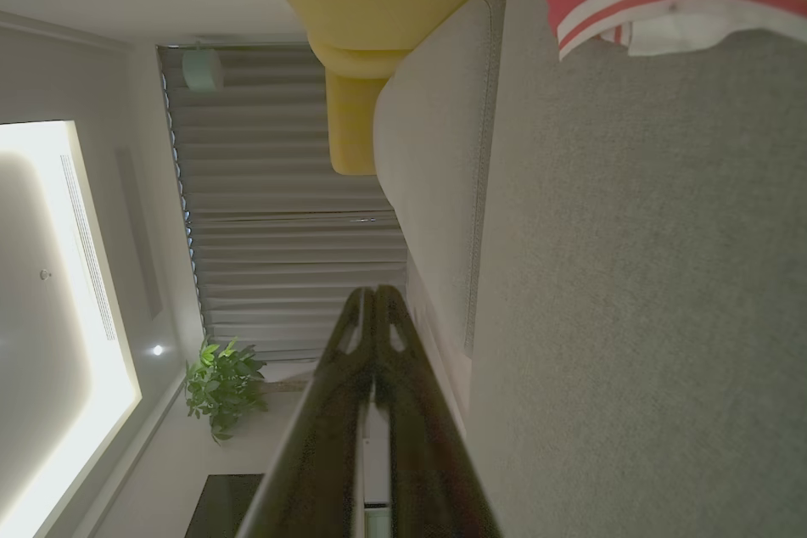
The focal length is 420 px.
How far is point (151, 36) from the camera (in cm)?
282.6
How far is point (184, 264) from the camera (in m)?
3.76
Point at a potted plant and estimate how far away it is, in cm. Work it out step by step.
Location: (221, 389)
Endpoints: (221, 344), (229, 438)
Size in pixels = √((229 - 221)² + (438 - 344)²) = 94 px
True size ≈ 76.4 cm
Distance = focal length × true size / size in pixels = 420 × 76.4 / 94 = 341.4 cm
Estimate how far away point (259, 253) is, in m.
3.81
